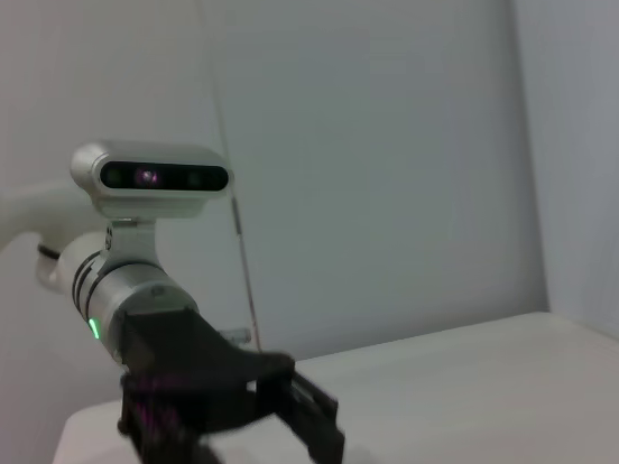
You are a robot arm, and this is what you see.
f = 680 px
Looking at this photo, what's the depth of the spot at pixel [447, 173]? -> 89 cm, roughly.
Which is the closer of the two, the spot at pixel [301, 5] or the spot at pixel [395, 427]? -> It looks like the spot at pixel [395, 427] is nearer.
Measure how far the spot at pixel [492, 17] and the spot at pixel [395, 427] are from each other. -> My estimate is 53 cm.
